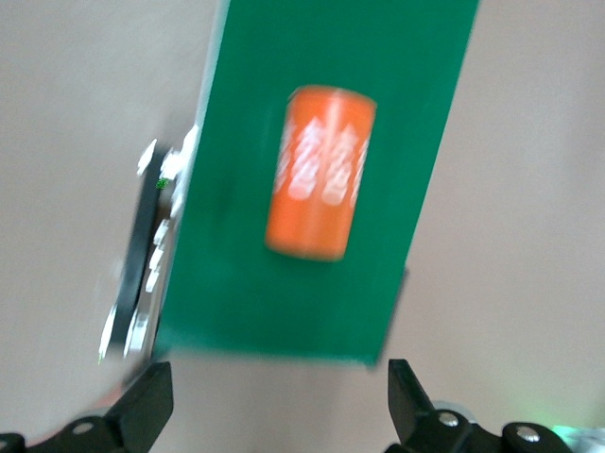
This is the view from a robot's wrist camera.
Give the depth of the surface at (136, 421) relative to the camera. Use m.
0.118 m.
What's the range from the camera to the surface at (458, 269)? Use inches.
13.8 in.
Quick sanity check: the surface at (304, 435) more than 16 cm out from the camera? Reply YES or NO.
YES.
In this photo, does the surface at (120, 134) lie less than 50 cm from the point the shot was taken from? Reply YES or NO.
YES.
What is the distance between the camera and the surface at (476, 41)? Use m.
0.313 m.
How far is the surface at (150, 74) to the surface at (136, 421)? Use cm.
22.0 cm.
